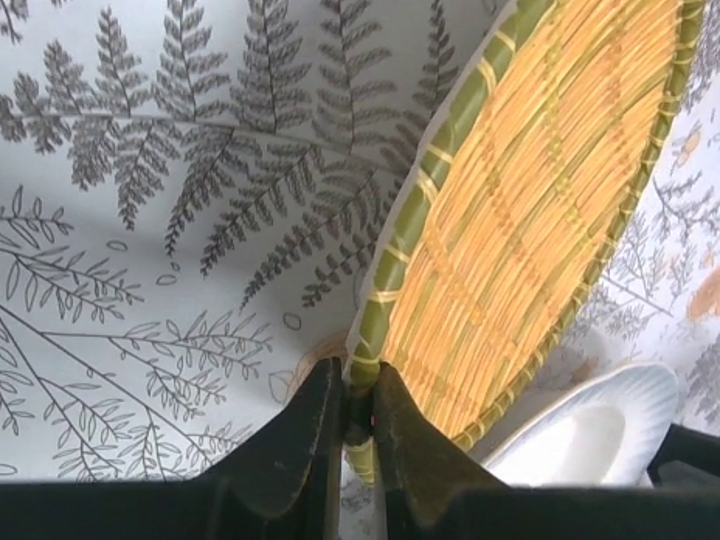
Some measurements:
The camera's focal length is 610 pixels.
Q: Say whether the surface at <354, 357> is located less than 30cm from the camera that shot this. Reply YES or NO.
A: YES
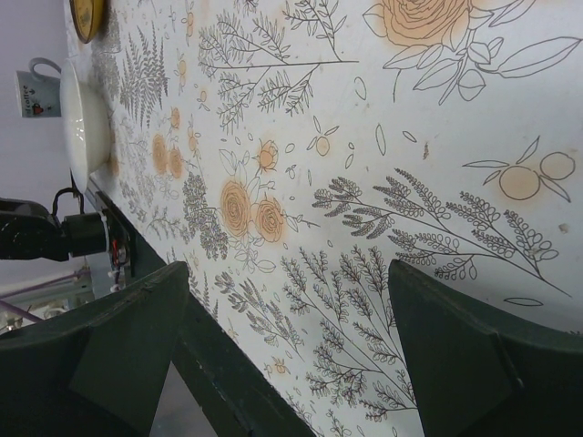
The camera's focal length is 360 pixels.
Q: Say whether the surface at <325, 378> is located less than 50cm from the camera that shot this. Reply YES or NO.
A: YES
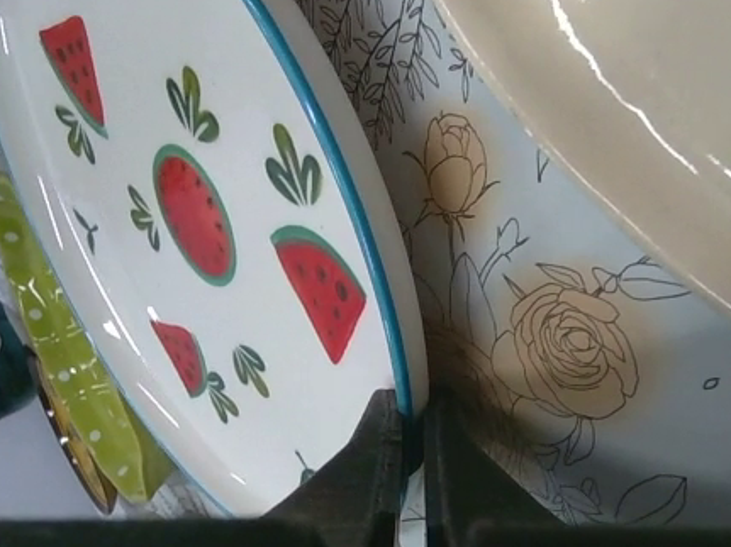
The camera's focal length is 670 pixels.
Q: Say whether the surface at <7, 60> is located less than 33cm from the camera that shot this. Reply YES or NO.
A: YES
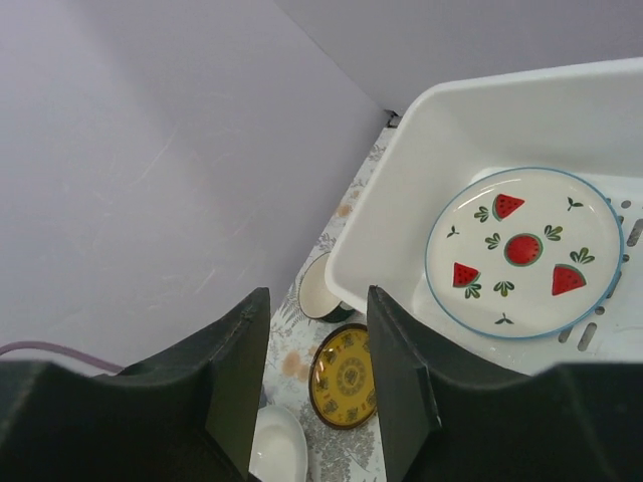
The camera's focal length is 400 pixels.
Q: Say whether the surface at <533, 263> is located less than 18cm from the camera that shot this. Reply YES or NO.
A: NO
